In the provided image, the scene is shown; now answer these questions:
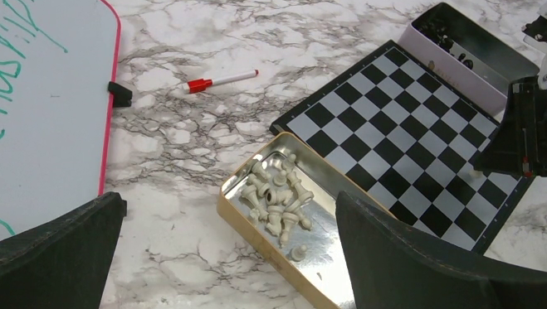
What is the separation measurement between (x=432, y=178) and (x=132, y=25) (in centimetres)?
46.9

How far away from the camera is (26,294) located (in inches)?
3.09

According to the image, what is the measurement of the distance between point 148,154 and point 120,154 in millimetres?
33

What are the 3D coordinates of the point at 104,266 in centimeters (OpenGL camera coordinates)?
(-6.1, -4.0, -12.4)

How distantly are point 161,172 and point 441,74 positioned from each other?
44.6cm

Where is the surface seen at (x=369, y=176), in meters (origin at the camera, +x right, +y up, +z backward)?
(0.117, -0.026, -0.452)

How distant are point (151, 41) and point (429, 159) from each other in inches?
16.47

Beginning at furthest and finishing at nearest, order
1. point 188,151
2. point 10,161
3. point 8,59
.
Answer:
point 188,151 → point 8,59 → point 10,161

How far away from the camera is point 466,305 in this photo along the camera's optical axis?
0.07m

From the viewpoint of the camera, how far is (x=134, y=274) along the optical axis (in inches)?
13.78

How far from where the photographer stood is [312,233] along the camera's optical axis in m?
0.41

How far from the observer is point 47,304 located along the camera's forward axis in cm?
8.7

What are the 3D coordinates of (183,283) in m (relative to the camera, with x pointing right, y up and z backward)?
(-0.091, -0.131, -0.357)

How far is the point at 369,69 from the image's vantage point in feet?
1.80

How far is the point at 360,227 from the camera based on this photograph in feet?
0.40

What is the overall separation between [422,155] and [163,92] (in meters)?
0.35

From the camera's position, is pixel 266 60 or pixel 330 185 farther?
pixel 266 60

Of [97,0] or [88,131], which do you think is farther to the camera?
[97,0]

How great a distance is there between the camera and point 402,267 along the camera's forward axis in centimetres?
9.1

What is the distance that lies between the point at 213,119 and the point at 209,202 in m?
0.12

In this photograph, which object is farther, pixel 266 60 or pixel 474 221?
pixel 266 60

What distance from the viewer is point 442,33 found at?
0.64 meters

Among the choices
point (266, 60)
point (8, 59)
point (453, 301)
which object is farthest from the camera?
point (266, 60)
